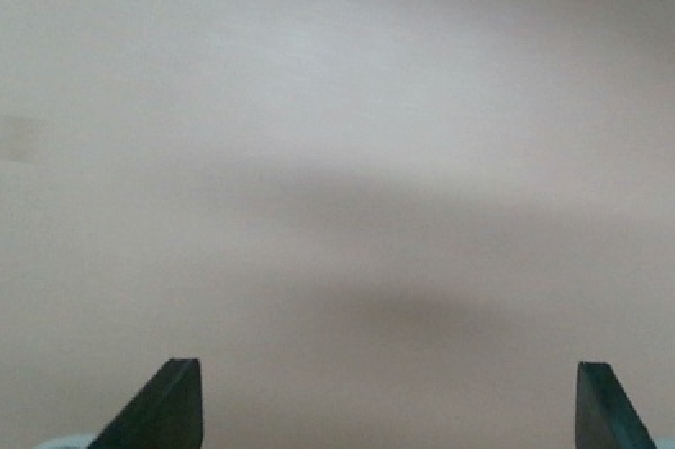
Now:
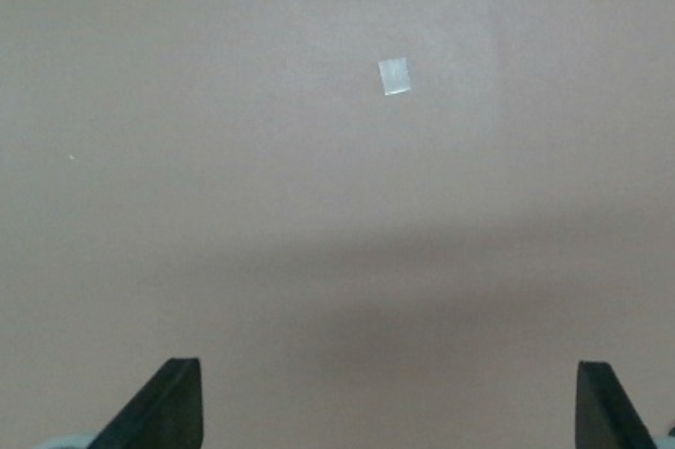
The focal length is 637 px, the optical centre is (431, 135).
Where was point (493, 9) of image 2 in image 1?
[176, 99]
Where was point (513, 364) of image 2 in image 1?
out of view
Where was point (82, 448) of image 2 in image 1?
on the gripper
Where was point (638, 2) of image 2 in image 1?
[365, 150]
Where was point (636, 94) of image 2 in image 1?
[325, 265]
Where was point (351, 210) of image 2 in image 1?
out of view
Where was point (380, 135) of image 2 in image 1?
out of view
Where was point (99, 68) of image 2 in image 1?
out of view
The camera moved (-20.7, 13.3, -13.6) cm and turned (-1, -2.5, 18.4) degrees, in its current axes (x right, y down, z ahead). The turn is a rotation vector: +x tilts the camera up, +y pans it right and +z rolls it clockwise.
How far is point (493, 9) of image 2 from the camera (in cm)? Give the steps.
In image 1: (176, 99)
Lens distortion: small
Corrected for the turn = (176, 99) rotated by (1, 2.5, -18.4) degrees = (207, 165)
Shift in x = 207 - 493 = -286 px
Pixels from centre = 207 - 431 = -224 px
Depth = (focal length * move right - pixels from centre * move ahead) / shift = (637 * (-20.7) - (-224) * (-13.6)) / (-286) = (-13185.9 - 3046.4) / (-286) = -16232.3 / (-286) = 56.8 cm
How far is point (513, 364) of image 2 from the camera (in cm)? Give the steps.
In image 1: out of view, so can't triangulate
Depth by eye: about 57.1 cm
